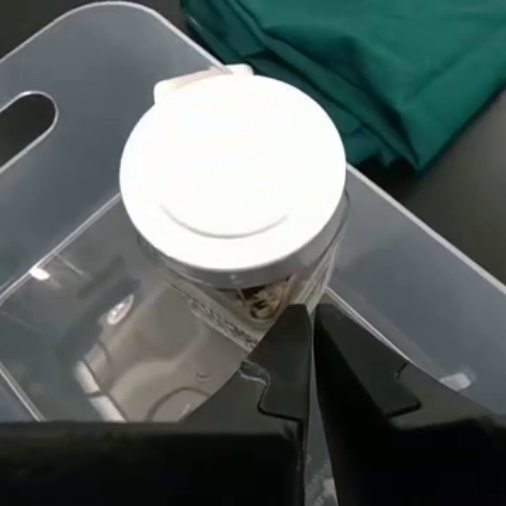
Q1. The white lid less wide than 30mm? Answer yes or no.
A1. No

